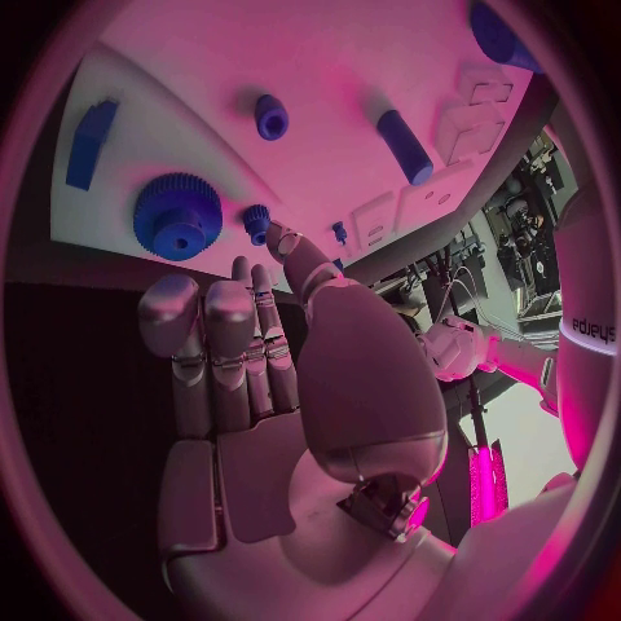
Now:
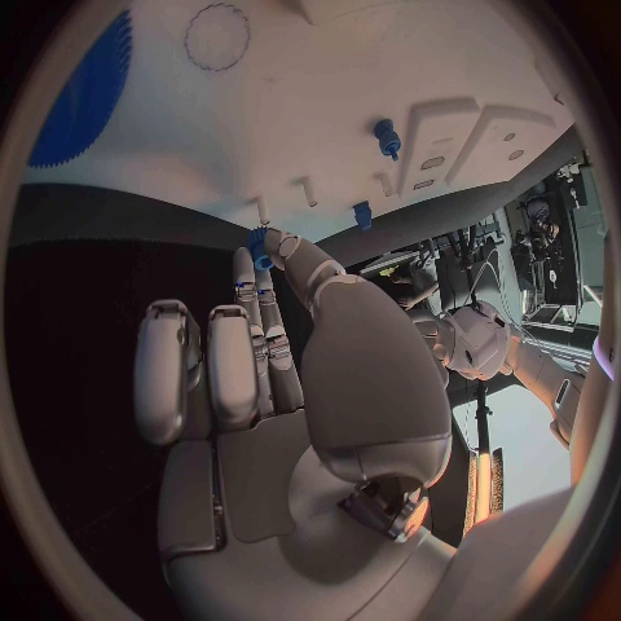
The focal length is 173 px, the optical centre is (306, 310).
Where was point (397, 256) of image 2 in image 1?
[388, 284]
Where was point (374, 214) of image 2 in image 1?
[345, 265]
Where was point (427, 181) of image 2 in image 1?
[377, 239]
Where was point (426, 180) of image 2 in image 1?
[375, 239]
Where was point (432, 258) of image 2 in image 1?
[419, 280]
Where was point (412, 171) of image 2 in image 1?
[363, 238]
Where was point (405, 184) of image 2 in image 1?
[362, 244]
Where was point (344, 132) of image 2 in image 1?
[315, 234]
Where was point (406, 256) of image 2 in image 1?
[395, 283]
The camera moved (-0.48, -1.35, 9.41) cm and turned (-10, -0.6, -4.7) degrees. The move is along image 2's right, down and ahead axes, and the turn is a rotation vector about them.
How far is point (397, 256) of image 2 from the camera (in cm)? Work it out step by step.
Same point in image 1: (388, 284)
Lens distortion: too large to triangulate
Estimated depth ≈ 146.9 cm
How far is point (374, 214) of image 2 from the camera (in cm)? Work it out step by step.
Same point in image 1: (345, 265)
Lens distortion: too large to triangulate
Estimated depth ≈ 22.7 cm
